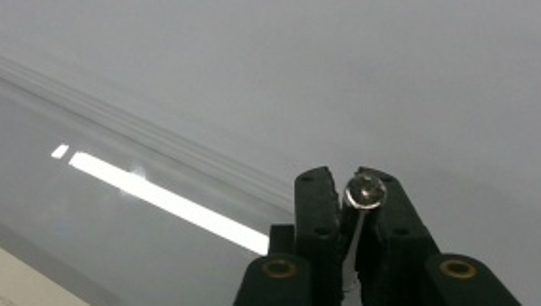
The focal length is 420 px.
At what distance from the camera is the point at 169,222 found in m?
0.135

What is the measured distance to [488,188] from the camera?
0.426 feet

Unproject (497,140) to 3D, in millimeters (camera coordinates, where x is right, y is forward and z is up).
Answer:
(79, 137, 4)

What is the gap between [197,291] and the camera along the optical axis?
0.124m

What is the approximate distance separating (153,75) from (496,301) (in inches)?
5.53

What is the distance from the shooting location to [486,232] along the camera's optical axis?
0.404ft

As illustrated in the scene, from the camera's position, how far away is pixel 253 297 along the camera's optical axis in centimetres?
6.2

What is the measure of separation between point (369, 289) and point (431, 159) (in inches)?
2.77

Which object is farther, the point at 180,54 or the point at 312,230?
the point at 180,54

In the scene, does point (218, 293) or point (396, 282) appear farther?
point (218, 293)

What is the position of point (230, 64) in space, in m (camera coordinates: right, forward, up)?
(-0.015, 0.163, 0.034)

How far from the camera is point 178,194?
14.0cm

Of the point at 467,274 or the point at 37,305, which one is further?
the point at 37,305

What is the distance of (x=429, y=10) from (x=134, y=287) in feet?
0.489

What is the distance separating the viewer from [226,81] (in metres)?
0.159

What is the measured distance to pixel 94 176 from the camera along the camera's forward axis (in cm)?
14.6

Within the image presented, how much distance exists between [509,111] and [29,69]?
7.13 inches
